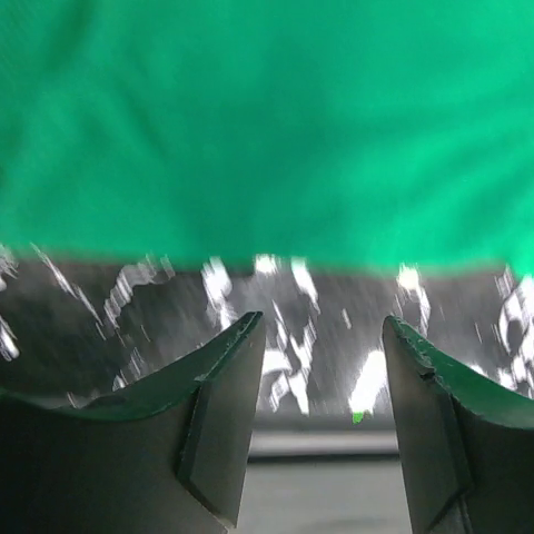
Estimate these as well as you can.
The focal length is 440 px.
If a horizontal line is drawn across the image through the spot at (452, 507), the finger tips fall above it.
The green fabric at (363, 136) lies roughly 2.6 in from the fingertips.
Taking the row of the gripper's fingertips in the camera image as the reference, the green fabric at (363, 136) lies above it.
